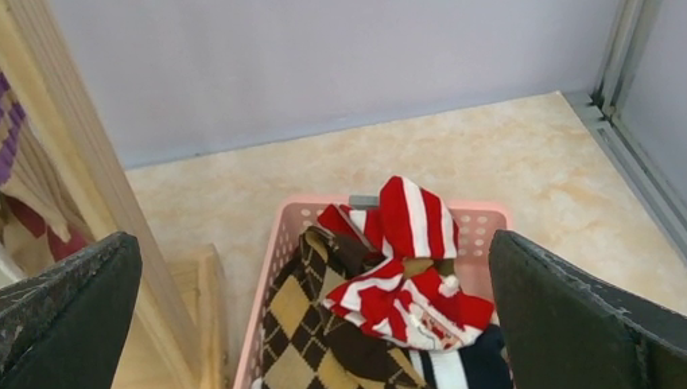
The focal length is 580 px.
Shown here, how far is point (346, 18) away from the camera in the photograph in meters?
0.63

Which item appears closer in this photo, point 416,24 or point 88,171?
point 88,171

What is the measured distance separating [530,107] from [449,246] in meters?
0.31

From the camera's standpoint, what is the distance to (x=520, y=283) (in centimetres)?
12.8

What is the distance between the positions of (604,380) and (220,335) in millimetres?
445

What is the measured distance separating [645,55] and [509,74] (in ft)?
0.51

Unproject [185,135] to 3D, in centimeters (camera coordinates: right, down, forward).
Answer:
(-19.6, -7.4, 71.3)

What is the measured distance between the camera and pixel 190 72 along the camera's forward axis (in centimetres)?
65.2

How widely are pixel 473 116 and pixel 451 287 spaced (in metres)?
0.32

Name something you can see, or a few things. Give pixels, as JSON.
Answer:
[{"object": "pink basket", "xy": [298, 220]}]

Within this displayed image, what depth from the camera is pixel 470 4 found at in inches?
25.49

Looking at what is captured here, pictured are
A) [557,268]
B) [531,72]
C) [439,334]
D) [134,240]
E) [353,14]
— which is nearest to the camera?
[557,268]

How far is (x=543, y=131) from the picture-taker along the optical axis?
70.1 cm

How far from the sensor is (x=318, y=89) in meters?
0.70

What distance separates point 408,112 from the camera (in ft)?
2.44

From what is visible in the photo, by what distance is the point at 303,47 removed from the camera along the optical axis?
2.141ft

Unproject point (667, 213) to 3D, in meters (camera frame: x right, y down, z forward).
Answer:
(0.343, 0.019, 0.624)

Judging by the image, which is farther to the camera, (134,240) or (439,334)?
(439,334)
